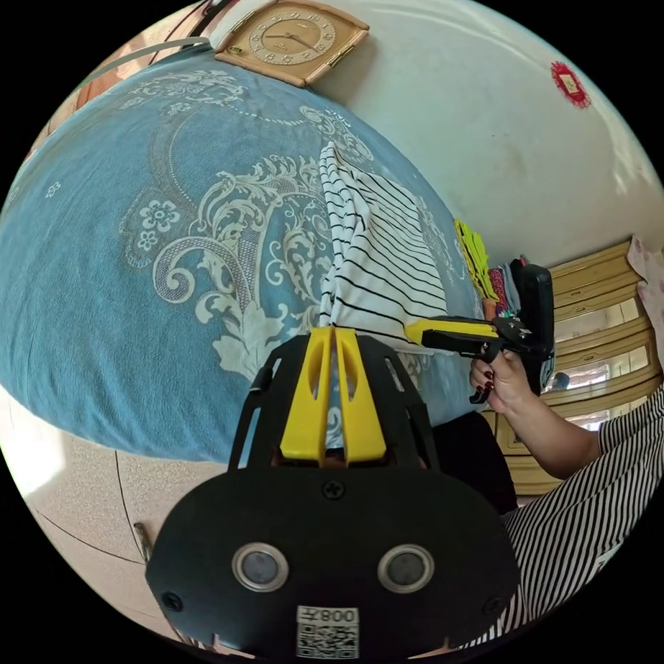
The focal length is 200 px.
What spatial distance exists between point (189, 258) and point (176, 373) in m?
0.153

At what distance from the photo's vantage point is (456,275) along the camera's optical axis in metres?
0.981

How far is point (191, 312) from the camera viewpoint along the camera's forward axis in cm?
21.8

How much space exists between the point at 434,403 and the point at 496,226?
82.35 inches

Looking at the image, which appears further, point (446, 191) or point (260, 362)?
point (446, 191)

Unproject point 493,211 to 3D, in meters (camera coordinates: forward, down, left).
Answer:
(1.319, -1.129, -1.509)

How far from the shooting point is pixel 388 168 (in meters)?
0.776

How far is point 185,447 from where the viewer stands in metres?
0.183

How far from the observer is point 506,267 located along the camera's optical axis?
5.504 ft

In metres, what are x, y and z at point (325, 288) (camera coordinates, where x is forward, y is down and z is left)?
(0.356, -0.078, 0.012)

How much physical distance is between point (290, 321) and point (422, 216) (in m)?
0.951

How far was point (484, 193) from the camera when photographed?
1.170 m

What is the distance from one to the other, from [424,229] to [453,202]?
1035 mm

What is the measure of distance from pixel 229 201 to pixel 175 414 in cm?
33.3

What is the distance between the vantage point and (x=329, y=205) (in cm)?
42.3

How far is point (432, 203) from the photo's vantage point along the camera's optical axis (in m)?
1.083

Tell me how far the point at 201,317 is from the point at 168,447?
0.169 m

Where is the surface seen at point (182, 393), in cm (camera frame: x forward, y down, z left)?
(18.8, 6.9, 17.2)

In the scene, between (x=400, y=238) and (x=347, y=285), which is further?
(x=400, y=238)

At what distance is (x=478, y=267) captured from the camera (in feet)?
3.995

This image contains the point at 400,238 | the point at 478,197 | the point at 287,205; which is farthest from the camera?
the point at 478,197

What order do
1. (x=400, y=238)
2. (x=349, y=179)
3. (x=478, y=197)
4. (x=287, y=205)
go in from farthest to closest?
(x=478, y=197), (x=400, y=238), (x=349, y=179), (x=287, y=205)

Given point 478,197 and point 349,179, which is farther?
point 478,197
